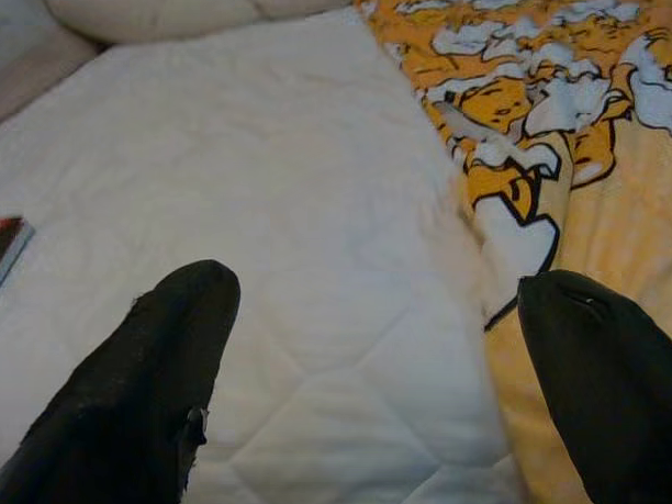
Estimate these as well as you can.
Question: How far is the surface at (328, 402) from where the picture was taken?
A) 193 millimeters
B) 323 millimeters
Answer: B

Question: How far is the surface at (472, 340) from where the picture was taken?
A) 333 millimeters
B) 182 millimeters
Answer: A

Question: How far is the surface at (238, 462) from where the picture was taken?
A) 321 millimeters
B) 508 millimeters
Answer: A

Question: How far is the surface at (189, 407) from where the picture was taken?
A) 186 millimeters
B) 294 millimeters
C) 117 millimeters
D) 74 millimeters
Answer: D

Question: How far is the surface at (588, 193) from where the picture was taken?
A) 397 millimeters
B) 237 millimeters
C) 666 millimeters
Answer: A

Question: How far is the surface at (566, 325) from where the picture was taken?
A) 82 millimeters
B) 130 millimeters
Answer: A

